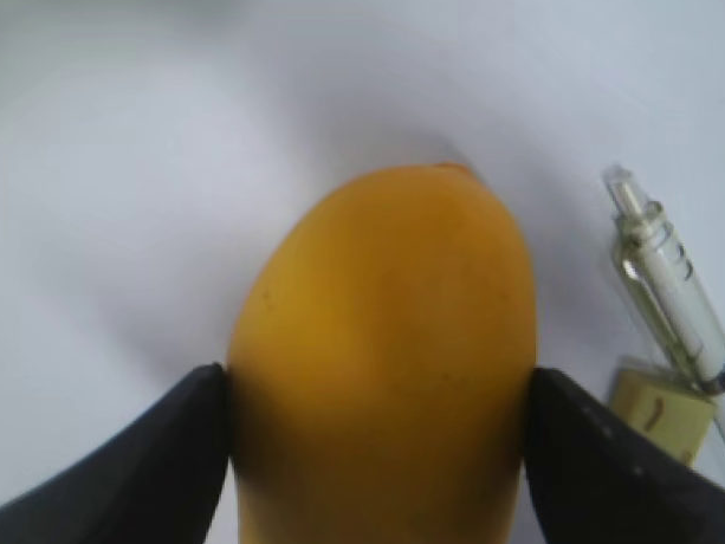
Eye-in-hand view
Query: What is the distance between the camera and the spot at (713, 46)?
Result: about 5.3 in
Query: the depth at the spot at (292, 89)?
Result: about 5.3 in
Query: Distance of the spot at (464, 43) from the lens?
Result: about 5.2 in
Query: Determine the distance from the spot at (504, 59) to the spot at (464, 43).
Result: about 0.4 in
Query: Going by depth from the camera, is the spot at (180, 515) the nearer one relative to the spot at (504, 59)?
Result: yes
Query: Does the gap between the lens and the spot at (380, 56) exceed 2 in?
Result: yes
Query: Compute the depth of the spot at (143, 207) in camera coordinates.
Result: about 5.5 in
Query: Could you work out the distance between the spot at (180, 515) and the spot at (292, 89)?
Result: about 3.6 in
